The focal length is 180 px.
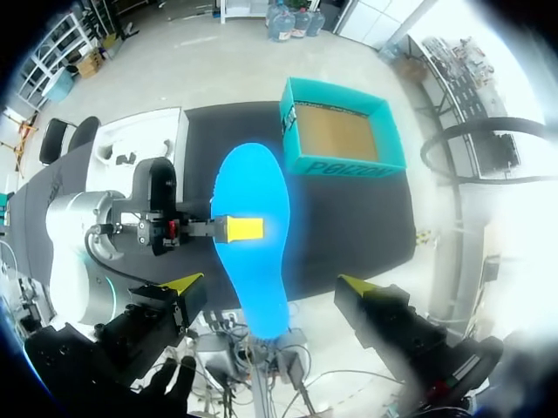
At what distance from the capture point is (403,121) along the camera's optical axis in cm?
169.0

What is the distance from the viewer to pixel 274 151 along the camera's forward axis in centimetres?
58.8

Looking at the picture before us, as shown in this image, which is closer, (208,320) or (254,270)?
(254,270)

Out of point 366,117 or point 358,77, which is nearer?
point 366,117

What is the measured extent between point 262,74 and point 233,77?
0.29 metres

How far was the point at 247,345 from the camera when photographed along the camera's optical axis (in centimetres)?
104.2

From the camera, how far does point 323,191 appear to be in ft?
1.98

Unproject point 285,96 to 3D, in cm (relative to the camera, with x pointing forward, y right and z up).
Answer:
(50.2, 3.9, 36.0)

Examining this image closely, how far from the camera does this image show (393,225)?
0.65m

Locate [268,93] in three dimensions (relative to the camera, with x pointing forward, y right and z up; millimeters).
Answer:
(1437, -47, 1061)

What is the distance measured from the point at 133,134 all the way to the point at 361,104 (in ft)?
2.73

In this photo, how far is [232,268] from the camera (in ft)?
0.65

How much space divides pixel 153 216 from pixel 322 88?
24.03 inches

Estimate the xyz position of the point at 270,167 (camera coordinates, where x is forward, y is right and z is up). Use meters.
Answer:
(0.204, -0.003, 0.048)

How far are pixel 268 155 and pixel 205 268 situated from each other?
0.45m

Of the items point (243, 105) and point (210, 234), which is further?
point (243, 105)

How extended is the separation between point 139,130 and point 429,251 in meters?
2.76

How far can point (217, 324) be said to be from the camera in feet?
3.51

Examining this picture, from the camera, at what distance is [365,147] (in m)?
0.64

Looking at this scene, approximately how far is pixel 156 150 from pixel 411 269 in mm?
2368

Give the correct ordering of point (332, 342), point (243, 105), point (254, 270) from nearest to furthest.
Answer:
1. point (254, 270)
2. point (243, 105)
3. point (332, 342)

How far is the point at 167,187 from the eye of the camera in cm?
19.2

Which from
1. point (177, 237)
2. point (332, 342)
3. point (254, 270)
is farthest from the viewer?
point (332, 342)
